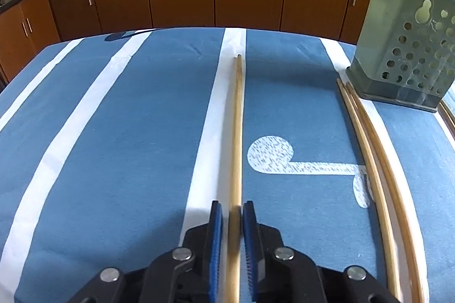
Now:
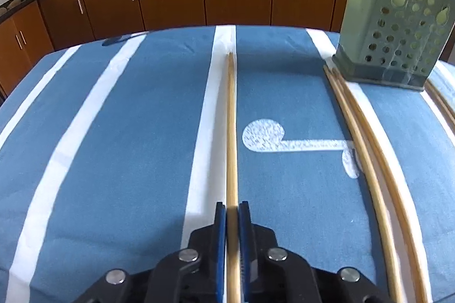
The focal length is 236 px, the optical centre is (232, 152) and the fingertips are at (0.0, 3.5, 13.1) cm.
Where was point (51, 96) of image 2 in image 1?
[48, 90]
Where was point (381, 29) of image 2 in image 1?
[401, 46]
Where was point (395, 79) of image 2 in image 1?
[409, 98]
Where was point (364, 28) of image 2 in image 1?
[384, 44]
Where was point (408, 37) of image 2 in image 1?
[427, 56]
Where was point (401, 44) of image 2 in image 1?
[420, 63]
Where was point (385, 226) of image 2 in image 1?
[391, 259]
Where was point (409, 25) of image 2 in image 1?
[430, 43]
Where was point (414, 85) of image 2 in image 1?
[428, 105]
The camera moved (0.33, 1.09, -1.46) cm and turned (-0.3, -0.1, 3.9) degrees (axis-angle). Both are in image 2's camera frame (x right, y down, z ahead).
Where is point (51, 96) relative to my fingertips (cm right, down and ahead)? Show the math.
Same point in image 1: (48, 90)
Lens distortion: too large to triangulate
Estimated depth ≈ 22.2 cm
Right of the camera ≈ -22.6 cm
Down from the camera ≈ -7.0 cm
Offset = (right, down, depth) - fingertips = (-22.6, -7.0, 22.2) - (0.0, 3.5, 13.1) = (-22.6, -10.5, 9.1) cm
Is that point where the fingertips would close? no
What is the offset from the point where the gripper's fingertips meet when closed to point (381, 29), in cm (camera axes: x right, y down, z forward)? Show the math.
Same point in image 1: (401, 46)
Lens distortion: too large to triangulate
Estimated depth ≈ 17.1 cm
Right of the camera ≈ 14.4 cm
Down from the camera ≈ -11.9 cm
Offset = (right, down, depth) - fingertips = (14.4, -11.9, 17.1) - (0.0, 3.5, 13.1) = (14.4, -15.4, 4.0) cm
Is that point where the fingertips would close? no
